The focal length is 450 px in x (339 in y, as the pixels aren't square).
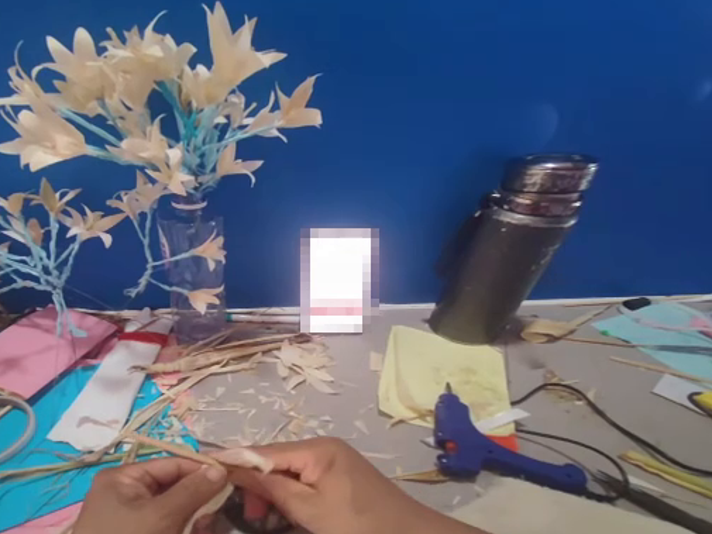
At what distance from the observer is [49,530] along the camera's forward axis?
9.89 inches

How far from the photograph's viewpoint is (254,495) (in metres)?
0.269

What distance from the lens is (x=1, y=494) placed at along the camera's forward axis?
10.44 inches

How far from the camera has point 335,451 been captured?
10.40 inches

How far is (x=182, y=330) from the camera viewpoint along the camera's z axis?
492 millimetres

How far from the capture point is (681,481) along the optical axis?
0.420m

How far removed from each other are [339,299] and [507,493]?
0.955ft

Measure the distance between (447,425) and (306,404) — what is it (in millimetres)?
130

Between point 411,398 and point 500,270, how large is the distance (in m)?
0.197

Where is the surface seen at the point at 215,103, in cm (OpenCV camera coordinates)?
(-9.5, -14.5, 30.5)

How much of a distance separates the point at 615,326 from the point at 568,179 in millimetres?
327

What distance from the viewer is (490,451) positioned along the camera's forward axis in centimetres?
38.7

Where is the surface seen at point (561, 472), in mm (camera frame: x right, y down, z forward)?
(161, 220, 378)

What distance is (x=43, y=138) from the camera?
0.237 meters

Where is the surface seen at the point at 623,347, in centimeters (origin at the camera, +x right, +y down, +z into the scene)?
(31.0, 13.3, 61.0)

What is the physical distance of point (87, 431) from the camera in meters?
0.328

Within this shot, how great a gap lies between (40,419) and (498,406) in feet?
1.438

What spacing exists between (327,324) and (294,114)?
0.987 feet
